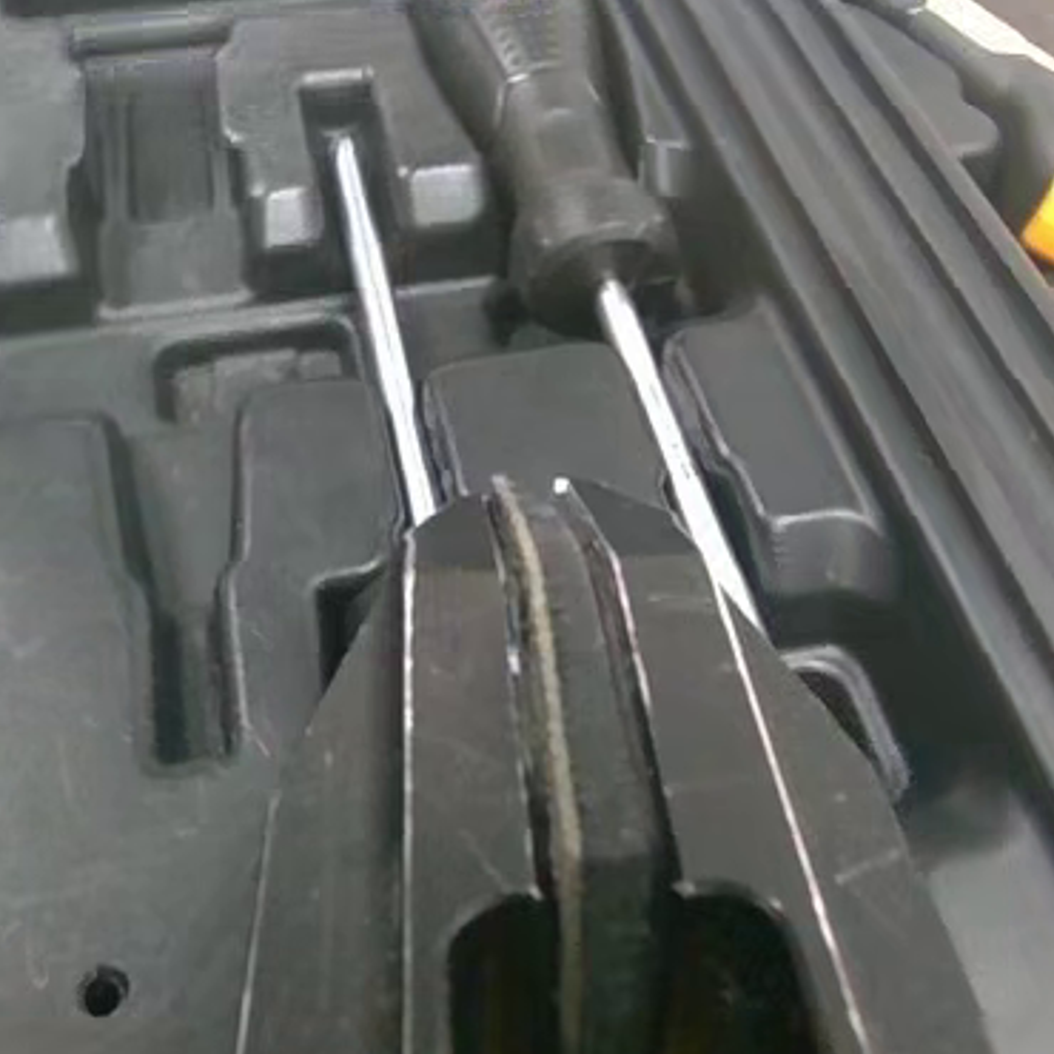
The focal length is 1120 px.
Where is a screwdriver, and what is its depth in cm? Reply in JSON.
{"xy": [502, 12], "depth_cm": 15.3}
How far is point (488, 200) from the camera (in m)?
0.14
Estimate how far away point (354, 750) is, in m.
0.07
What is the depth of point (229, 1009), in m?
0.08
